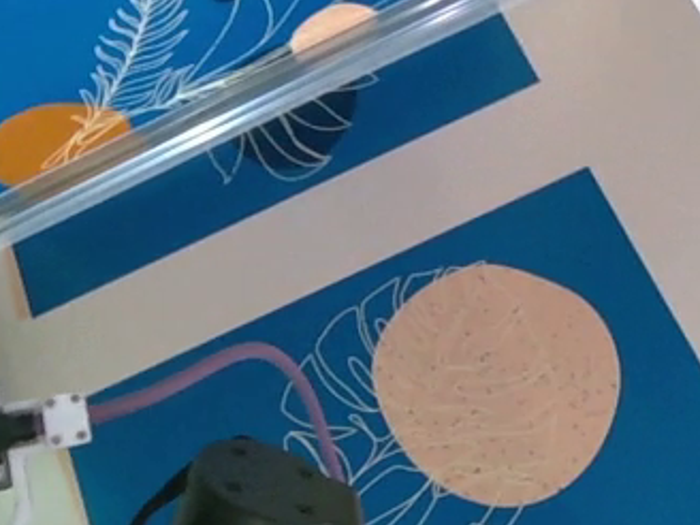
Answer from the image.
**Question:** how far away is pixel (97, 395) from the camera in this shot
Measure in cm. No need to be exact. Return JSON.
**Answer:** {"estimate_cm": 89}

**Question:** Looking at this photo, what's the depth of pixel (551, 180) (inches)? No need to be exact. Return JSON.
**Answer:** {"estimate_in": 34}

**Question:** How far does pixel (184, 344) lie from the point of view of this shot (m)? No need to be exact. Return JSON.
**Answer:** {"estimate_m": 0.89}

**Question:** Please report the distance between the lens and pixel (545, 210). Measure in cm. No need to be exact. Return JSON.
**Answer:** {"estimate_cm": 86}

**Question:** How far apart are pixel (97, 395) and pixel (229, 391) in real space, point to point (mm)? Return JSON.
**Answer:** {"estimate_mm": 145}

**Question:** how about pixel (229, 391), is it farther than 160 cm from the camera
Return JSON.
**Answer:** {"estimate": false}

